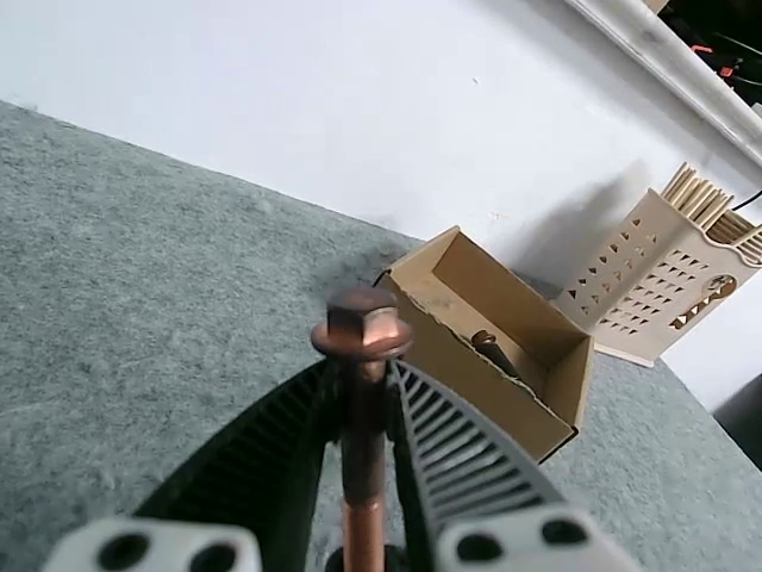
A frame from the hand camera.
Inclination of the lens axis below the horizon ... 28°
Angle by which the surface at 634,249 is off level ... 87°
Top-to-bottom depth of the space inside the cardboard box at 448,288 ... 4.6 centimeters
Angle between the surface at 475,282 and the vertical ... 2°
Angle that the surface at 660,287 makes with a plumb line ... 2°
